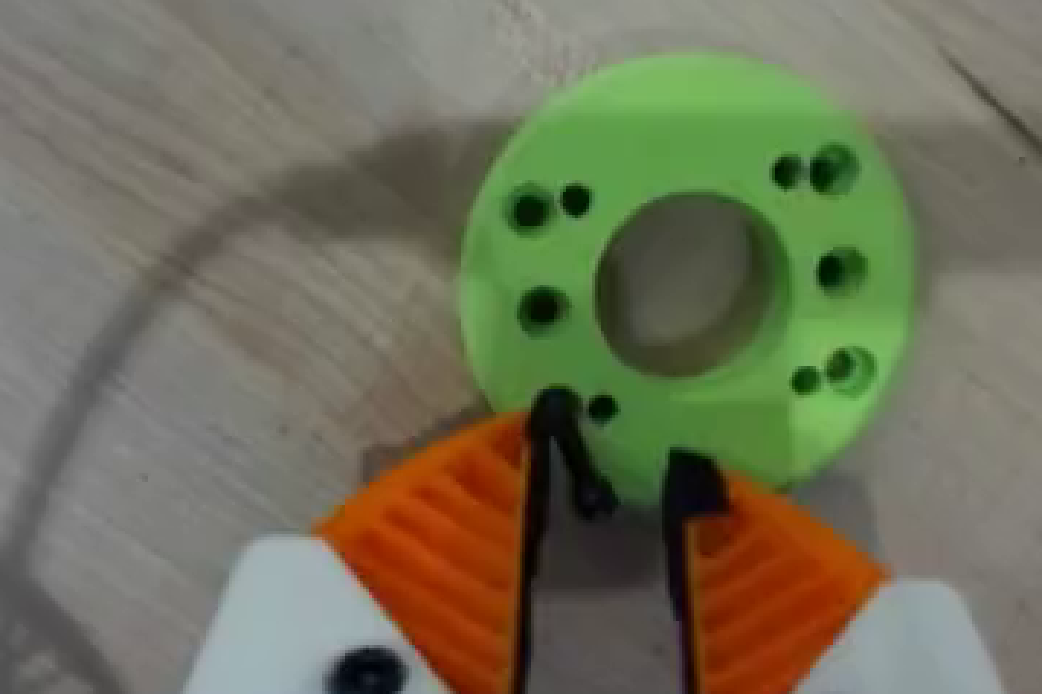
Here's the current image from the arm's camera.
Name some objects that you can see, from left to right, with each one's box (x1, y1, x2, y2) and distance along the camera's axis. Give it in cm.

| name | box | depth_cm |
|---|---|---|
| lime green plastic ring | [459, 55, 914, 505] | 19.9 |
| black screw | [528, 386, 618, 520] | 17.2 |

